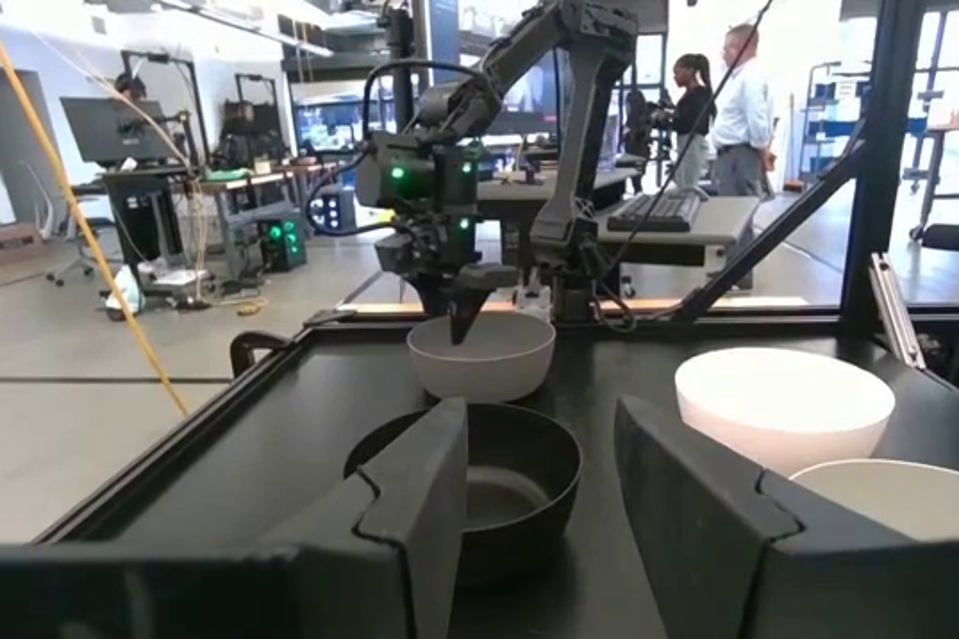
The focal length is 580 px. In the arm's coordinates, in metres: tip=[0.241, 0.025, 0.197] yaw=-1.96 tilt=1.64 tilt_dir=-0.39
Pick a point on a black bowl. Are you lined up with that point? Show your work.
Black bowl: at (486, 482)
Where the gripper would land, going straight down: below the picture
Gap right in the picture: about -0.027 m
Gap up in the picture: about 0.303 m
Picture right, in the arm's axes = (cos(yaw), sin(yaw)) = (cos(-1.96), sin(-1.96)) = (-0.379, -0.925)
Picture up, in the arm's axes = (-sin(yaw), cos(yaw)) = (0.925, -0.379)
Move = gap right * picture right + gap up * picture up = -0.027 * (-0.379, -0.925) + 0.303 * (0.925, -0.379) = (0.291, -0.090) m
New position = tip + move = (0.241, 0.025) + (0.291, -0.090) = (0.532, -0.065) m
Distance to move = sqrt(0.291^2 + (-0.090)^2) = 0.305 m
Lined up (within 0.02 m)? 0.305 >= 0.02, so no
